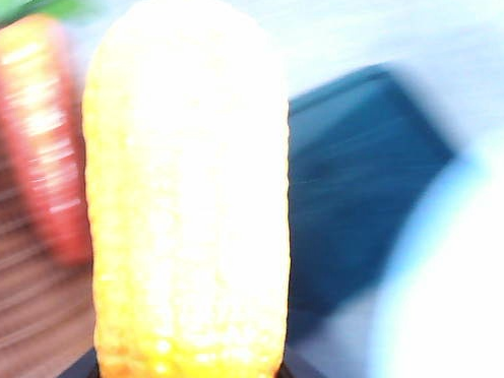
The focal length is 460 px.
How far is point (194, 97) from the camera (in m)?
0.088
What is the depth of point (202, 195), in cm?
8.7
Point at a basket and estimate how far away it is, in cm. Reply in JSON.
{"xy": [1, 301], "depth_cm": 28.1}
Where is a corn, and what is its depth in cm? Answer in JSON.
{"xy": [189, 249], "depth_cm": 8.7}
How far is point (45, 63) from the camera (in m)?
0.268
